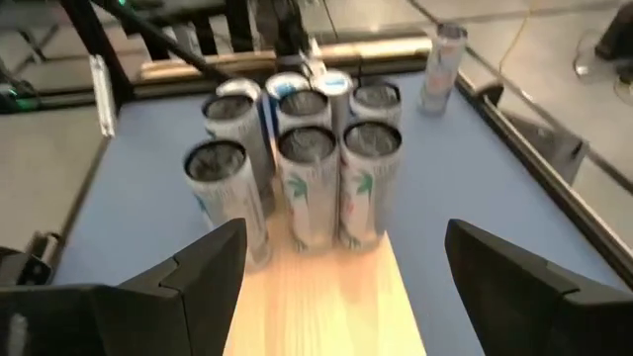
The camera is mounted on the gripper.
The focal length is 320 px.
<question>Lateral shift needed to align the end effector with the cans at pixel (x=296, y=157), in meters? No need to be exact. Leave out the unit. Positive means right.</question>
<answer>-0.03</answer>
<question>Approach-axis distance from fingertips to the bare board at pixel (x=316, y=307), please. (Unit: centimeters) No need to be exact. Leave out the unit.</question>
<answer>18</answer>
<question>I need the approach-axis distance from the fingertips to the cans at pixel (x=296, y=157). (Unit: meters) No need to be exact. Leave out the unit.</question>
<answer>0.17</answer>
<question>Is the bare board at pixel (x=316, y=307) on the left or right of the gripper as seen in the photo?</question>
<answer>left</answer>
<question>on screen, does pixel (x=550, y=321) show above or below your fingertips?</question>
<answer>below</answer>
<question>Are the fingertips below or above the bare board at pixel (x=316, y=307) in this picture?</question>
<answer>above</answer>
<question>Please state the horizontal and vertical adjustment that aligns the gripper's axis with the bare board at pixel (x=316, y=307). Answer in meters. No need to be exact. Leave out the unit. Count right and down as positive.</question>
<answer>[-0.02, 0.20]</answer>
